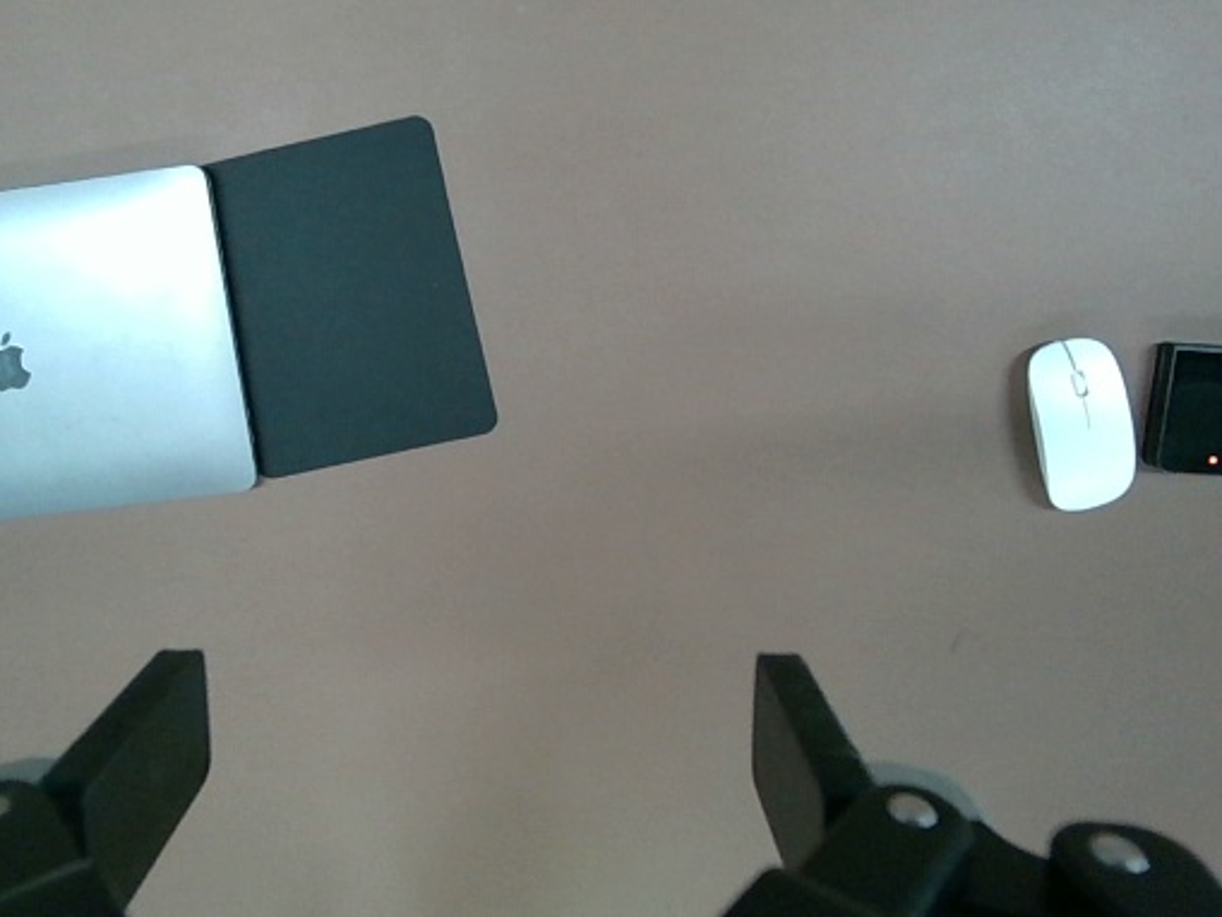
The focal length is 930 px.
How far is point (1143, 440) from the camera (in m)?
0.61
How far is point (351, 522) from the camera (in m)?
0.62
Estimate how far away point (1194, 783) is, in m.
0.63
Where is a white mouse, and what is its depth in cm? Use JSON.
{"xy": [1083, 418], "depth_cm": 58.4}
